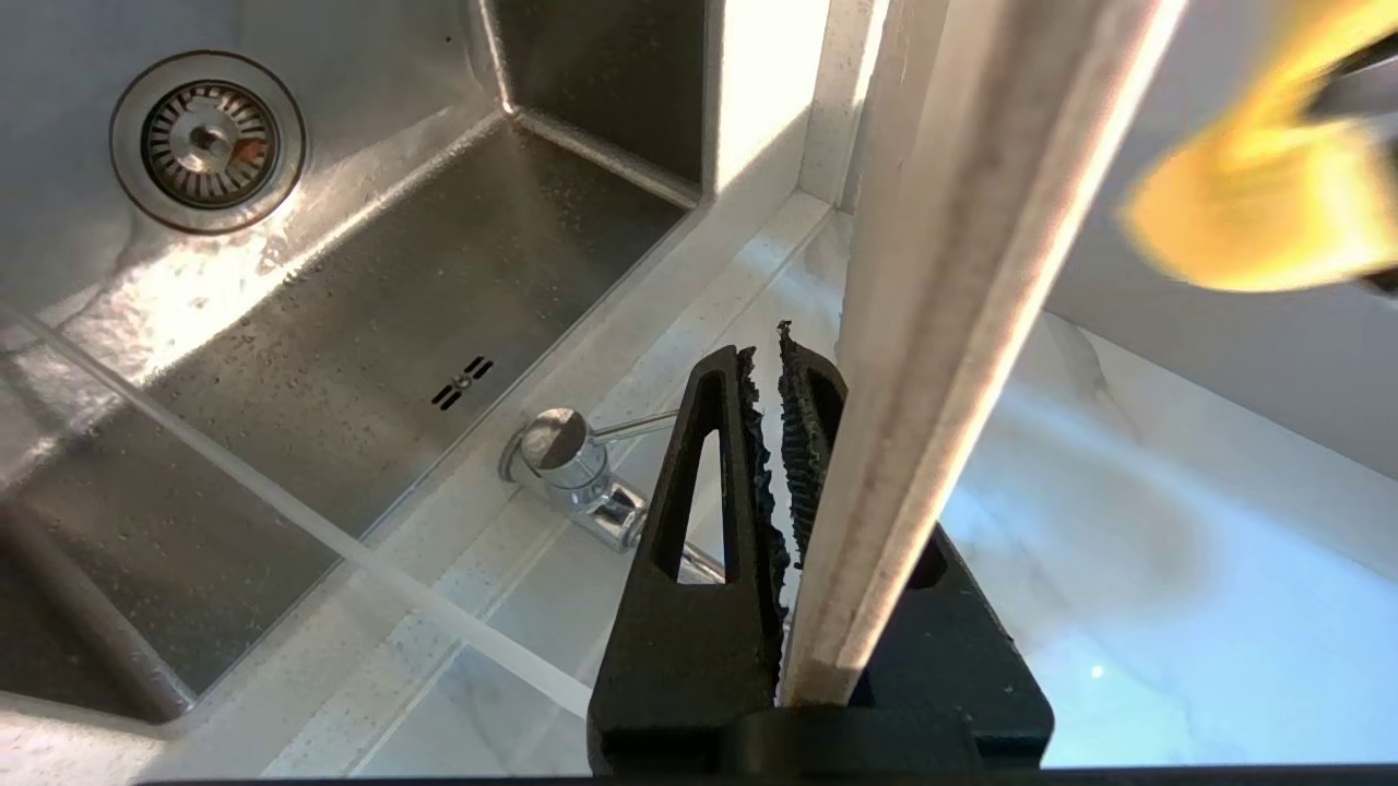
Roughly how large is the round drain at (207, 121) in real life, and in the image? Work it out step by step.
Physical span ~ 11.3 cm
Edge pixels: (207, 52), (207, 233)
Apparent span = 233 - 52 = 181 px
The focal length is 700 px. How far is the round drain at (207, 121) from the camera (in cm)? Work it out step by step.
Distance = focal length * physical span / apparent span = 700 * 11.3 / 181 = 43.7 cm
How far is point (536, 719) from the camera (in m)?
0.48
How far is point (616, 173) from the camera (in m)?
0.61
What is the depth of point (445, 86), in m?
0.57
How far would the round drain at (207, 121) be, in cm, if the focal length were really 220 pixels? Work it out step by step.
Distance = focal length * physical span / apparent span = 220 * 11.3 / 181 = 13.7 cm
